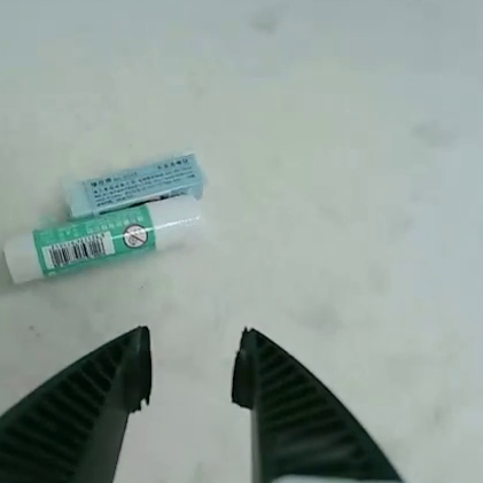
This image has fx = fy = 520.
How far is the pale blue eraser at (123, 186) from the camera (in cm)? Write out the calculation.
Real span ≈ 6.1 cm
Opposite edges: (64, 196), (202, 174)
Span in pixels = sqrt((202 - 64)^2 + (196 - 174)^2) = 140 px
Depth = focal length * real span / span in pixels = 520 * 6.1 / 140 = 22.7 cm
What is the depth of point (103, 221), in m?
0.215
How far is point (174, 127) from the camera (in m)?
0.270
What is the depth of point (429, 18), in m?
0.312
